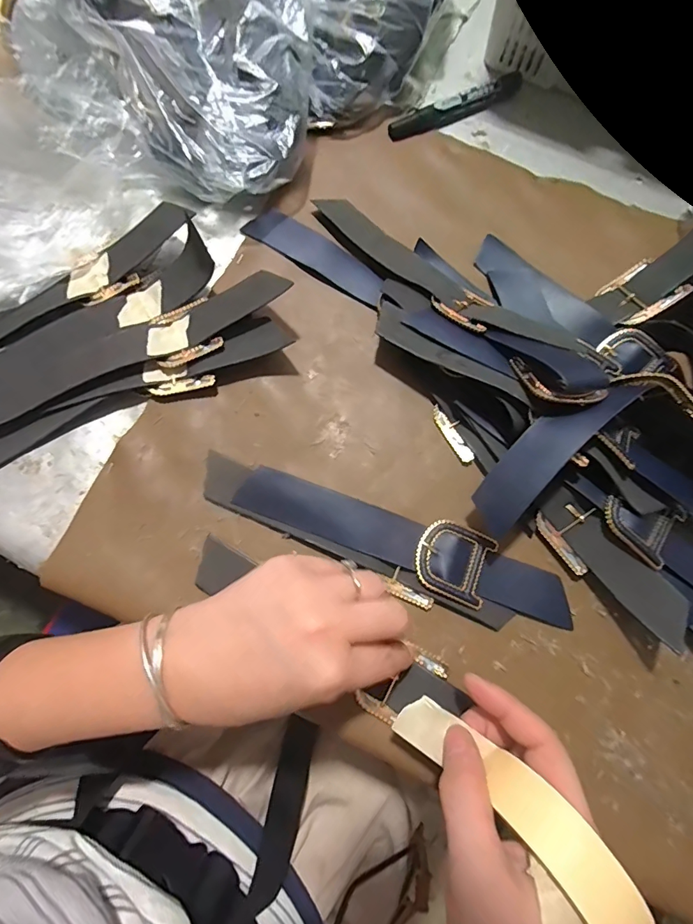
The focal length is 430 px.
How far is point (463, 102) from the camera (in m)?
0.365
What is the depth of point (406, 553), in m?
0.279
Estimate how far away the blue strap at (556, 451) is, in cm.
25.6
